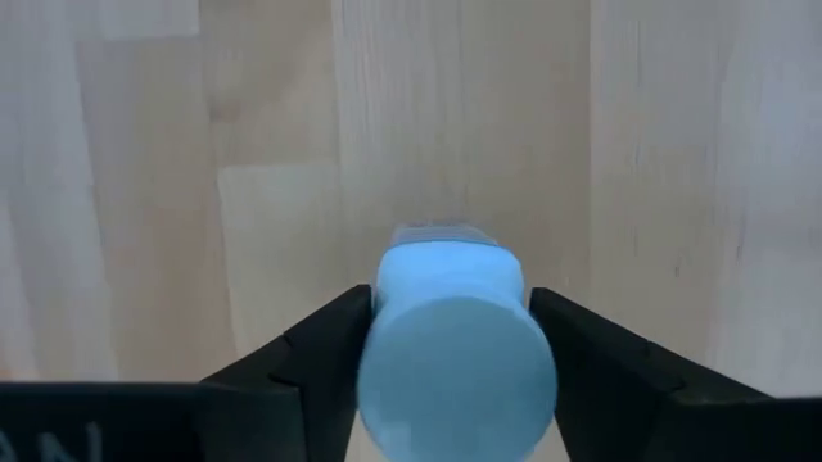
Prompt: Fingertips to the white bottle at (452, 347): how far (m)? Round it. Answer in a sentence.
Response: The distance separating the white bottle at (452, 347) from the fingertips is 0.03 meters.

